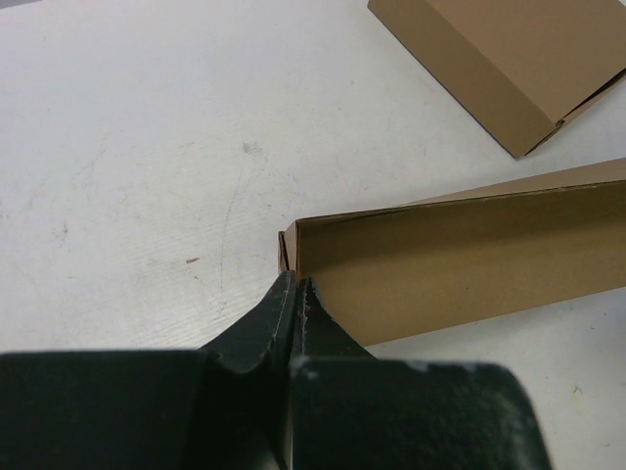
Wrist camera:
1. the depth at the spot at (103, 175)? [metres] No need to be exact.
0.38 m
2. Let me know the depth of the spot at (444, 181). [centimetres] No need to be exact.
40 cm
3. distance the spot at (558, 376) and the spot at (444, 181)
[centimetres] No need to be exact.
21 cm
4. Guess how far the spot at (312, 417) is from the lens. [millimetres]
30 mm
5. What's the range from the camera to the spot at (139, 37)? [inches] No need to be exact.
17 in
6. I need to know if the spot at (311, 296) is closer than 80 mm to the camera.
no
